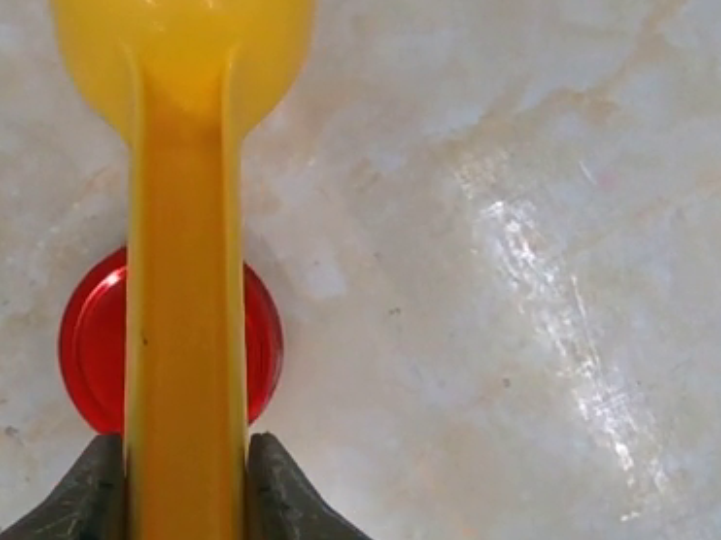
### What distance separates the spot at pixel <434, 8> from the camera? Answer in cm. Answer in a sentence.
From where the picture was taken, the spot at pixel <434, 8> is about 24cm away.

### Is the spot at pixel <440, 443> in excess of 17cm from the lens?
Yes.

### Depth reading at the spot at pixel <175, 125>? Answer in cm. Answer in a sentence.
The distance from the camera to the spot at pixel <175, 125> is 17cm.

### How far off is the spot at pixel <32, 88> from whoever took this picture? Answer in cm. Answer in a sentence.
From where the picture was taken, the spot at pixel <32, 88> is about 24cm away.

